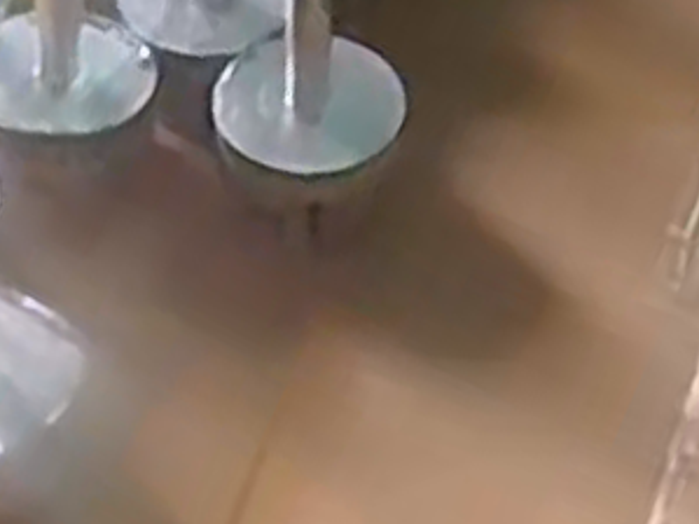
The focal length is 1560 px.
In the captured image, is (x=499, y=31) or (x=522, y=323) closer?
(x=522, y=323)

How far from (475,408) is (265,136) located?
11.2 cm

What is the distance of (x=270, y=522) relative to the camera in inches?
17.82

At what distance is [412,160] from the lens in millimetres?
538

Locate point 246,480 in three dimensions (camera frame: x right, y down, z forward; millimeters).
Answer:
(-30, 64, 460)

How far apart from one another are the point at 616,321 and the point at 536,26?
131 mm

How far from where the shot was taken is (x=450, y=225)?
1.725ft

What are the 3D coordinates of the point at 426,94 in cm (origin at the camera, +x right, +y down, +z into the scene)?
(2.7, -5.9, 55.1)

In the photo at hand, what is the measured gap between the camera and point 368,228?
1.707 feet

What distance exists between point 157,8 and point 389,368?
152 millimetres

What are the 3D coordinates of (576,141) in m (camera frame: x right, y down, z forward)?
(0.080, -0.042, 0.546)

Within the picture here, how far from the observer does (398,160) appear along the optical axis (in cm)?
53.7

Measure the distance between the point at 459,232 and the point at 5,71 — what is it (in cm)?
15.9

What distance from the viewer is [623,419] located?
0.473 meters

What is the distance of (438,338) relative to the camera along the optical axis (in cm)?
49.9

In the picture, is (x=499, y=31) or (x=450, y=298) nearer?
(x=450, y=298)

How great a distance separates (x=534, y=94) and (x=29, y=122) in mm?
179

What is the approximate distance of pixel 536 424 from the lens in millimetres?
479

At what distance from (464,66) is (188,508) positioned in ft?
0.652

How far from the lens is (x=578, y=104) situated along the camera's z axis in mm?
555
